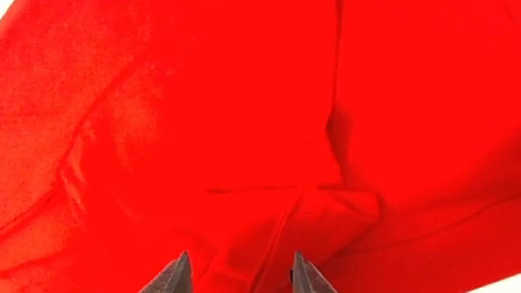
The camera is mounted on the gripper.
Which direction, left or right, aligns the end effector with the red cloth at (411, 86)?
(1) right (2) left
1
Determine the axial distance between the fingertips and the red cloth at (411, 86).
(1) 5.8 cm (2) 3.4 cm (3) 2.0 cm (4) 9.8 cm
4
